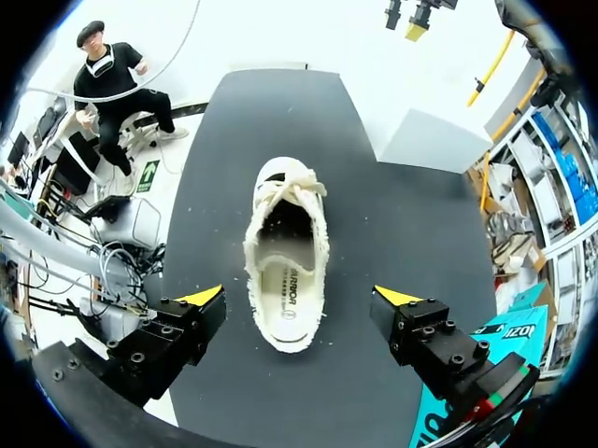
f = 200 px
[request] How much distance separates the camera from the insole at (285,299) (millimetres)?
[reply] 220 mm
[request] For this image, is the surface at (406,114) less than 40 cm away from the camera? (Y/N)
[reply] Y
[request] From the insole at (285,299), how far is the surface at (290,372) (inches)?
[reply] 4.4 in
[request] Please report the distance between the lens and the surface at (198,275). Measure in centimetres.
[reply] 24.6 cm
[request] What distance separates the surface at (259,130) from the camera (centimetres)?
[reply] 36.2 cm
